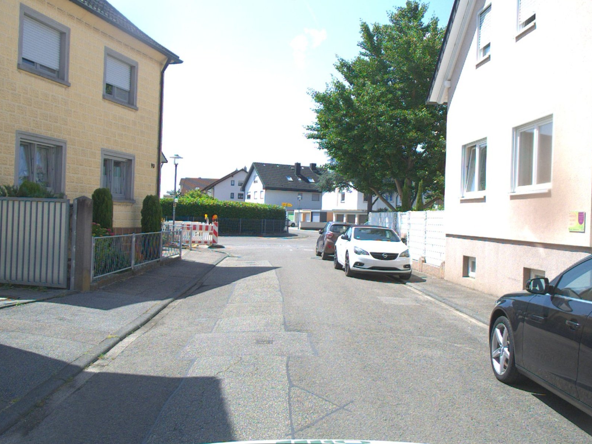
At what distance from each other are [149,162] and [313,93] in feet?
27.9

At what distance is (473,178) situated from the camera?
15714mm

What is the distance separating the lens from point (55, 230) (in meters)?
11.3

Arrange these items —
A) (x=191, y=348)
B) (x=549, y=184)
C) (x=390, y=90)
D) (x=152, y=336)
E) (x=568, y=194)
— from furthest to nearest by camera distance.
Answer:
(x=390, y=90)
(x=549, y=184)
(x=568, y=194)
(x=152, y=336)
(x=191, y=348)

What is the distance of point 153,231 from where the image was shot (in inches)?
750

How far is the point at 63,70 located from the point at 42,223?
6.00 m

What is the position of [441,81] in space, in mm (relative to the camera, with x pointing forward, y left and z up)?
(17167, -4166, 3846)

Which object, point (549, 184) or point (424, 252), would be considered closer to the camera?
point (549, 184)

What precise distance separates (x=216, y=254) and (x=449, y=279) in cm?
1121

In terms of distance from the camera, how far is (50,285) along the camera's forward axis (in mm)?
11366

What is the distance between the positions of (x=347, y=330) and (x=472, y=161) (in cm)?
888

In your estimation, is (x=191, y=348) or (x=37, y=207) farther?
(x=37, y=207)

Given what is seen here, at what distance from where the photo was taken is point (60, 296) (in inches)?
410

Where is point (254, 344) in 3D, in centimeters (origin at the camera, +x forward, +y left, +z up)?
(726, 50, -142)

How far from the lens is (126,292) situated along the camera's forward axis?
457 inches

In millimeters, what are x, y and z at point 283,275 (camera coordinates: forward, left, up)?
(16073, 323, -1370)

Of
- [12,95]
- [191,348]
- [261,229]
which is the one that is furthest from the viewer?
[261,229]

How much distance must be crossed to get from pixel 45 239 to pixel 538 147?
381 inches

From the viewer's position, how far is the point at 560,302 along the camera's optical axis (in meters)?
5.00

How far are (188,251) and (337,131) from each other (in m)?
7.99

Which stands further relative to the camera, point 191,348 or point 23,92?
point 23,92

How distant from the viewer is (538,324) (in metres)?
5.36

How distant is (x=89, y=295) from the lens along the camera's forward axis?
10.8m
